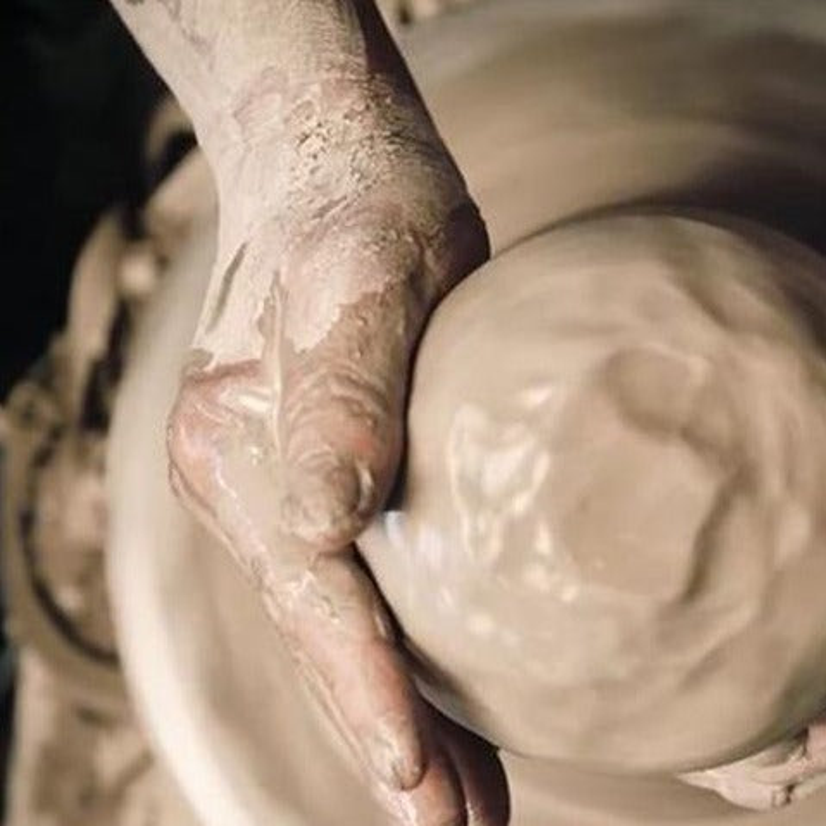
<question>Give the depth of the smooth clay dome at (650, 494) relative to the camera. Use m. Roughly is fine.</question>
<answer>0.69 meters.</answer>
